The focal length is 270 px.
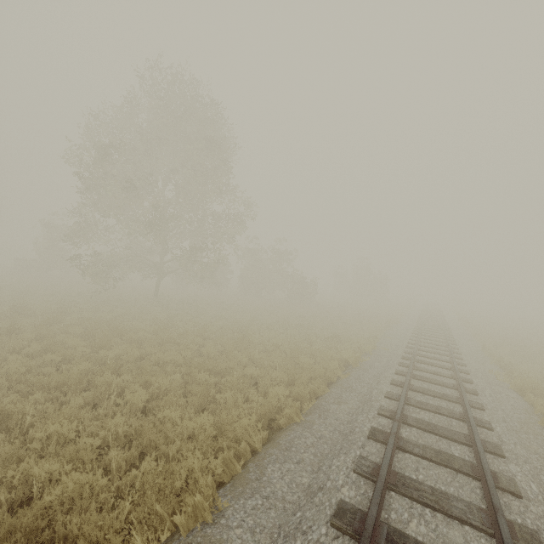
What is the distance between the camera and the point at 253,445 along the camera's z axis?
19.2ft

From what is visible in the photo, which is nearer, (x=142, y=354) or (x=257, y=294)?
(x=142, y=354)

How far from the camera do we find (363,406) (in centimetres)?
734

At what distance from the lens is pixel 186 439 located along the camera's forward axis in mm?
6078

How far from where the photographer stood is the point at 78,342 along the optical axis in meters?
10.1

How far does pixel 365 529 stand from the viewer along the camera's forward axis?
3.43 meters

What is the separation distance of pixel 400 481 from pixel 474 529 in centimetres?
101

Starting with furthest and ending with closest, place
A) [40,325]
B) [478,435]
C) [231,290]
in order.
[231,290] → [40,325] → [478,435]

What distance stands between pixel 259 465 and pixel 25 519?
3282mm

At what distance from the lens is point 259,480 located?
179 inches

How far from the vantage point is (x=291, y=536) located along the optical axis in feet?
11.6

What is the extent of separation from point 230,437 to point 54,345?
8.03 metres

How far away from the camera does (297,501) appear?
4.18 meters

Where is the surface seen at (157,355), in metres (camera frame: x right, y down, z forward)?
(-4.01, 2.94, 9.55)

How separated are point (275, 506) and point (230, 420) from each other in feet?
8.21

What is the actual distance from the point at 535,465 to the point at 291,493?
5.42 m

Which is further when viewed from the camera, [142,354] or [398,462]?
[142,354]

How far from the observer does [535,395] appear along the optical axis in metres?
10.3

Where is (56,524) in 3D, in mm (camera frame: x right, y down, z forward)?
(-2982, 3487, 3764)

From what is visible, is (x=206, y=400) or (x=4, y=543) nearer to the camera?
(x=4, y=543)

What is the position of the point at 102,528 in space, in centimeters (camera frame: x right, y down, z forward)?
(-213, 322, 342)

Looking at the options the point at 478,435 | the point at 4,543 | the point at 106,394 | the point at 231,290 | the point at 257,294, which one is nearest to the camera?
the point at 4,543
